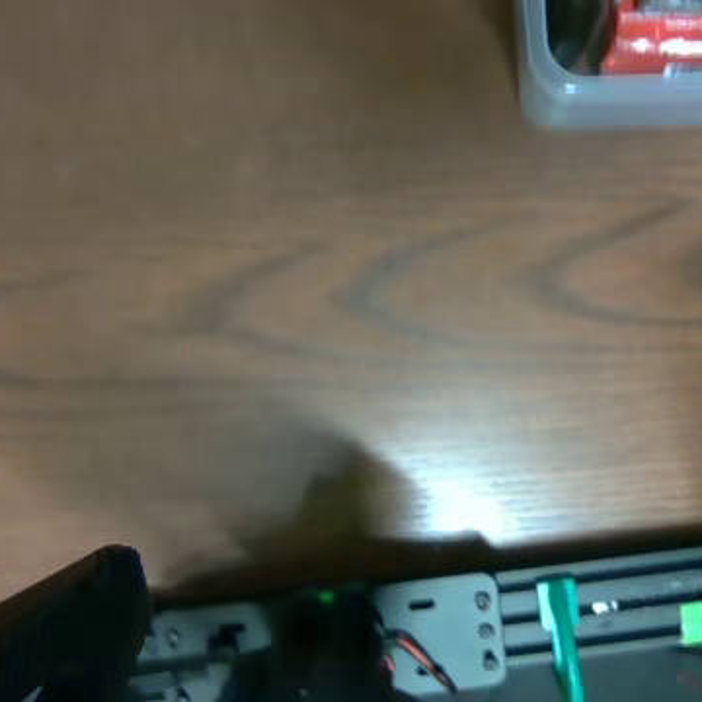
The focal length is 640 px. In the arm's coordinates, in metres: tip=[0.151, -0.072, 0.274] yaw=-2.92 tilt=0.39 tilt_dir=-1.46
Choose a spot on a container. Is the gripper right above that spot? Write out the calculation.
Container: at (572, 100)
Going straight down, the gripper lands at: (406, 375)
Offset right in the picture ≈ 0.088 m
Offset up in the picture ≈ 0.153 m
Picture right, in the arm's axes = (cos(yaw), sin(yaw)) = (cos(-2.92), sin(-2.92)) = (-0.976, -0.220)
Picture up, in the arm's axes = (-sin(yaw), cos(yaw)) = (0.220, -0.976)
Move = offset right × picture right + offset up × picture up = 0.088 × (-0.976, -0.220) + 0.153 × (0.220, -0.976) = (-0.052, -0.169) m
New position = tip + move = (0.151, -0.072) + (-0.052, -0.169) = (0.099, -0.241) m
Distance to move = √((-0.052)² + (-0.169)²) = 0.177 m
Lined up (within 0.02 m)? 0.177 ≥ 0.02, so no
